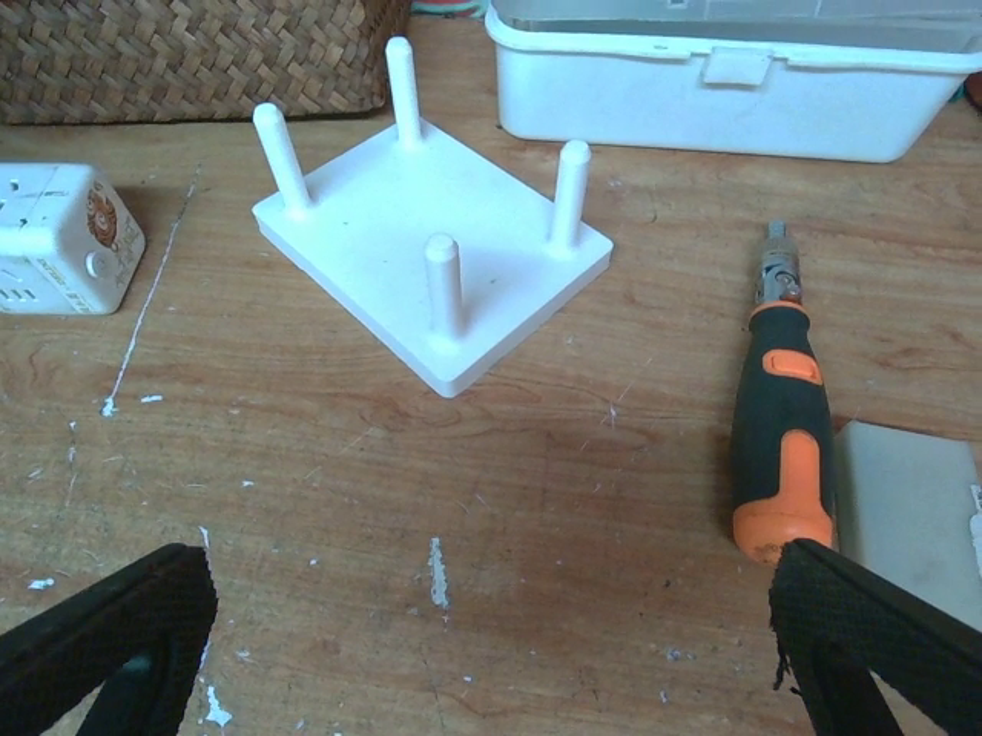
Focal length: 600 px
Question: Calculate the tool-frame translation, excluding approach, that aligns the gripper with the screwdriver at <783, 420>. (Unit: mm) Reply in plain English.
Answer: Move 112 millimetres right and 50 millimetres down.

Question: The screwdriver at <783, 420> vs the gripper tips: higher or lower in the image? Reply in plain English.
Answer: The screwdriver at <783, 420> is higher in the image.

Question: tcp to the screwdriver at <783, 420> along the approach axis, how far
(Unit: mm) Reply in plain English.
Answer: It's 127 millimetres.

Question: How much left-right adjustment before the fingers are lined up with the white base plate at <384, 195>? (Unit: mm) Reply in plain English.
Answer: I'd say 62 millimetres left.

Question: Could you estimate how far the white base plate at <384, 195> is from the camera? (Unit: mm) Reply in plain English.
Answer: Roughly 329 millimetres from the viewpoint.

